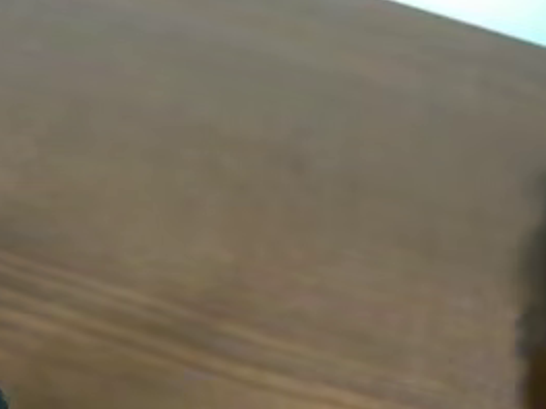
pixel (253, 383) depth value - 28.3 centimetres
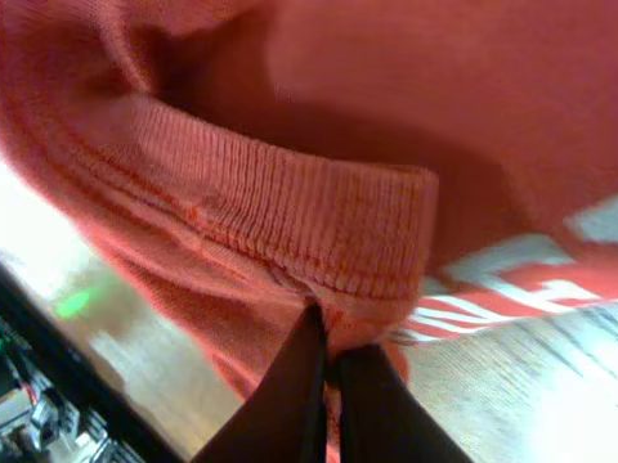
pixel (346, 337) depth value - 8.0 centimetres
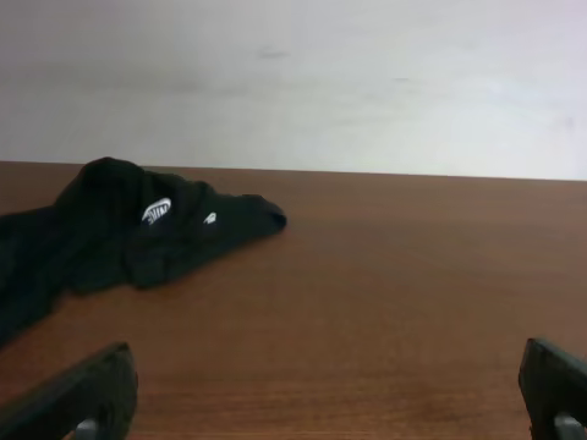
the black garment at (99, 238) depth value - 42.2 centimetres
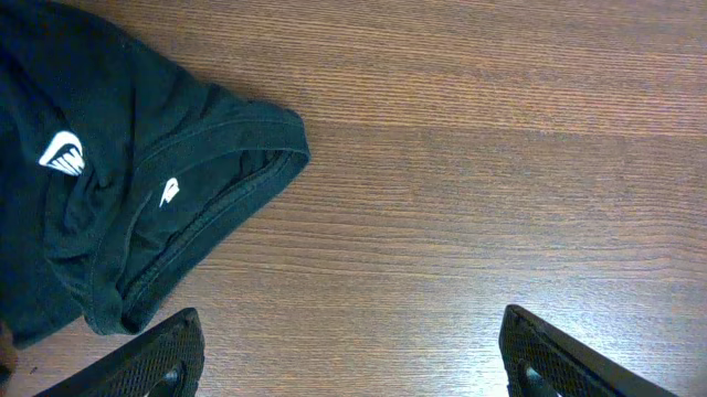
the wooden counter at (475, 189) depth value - 24.9 centimetres
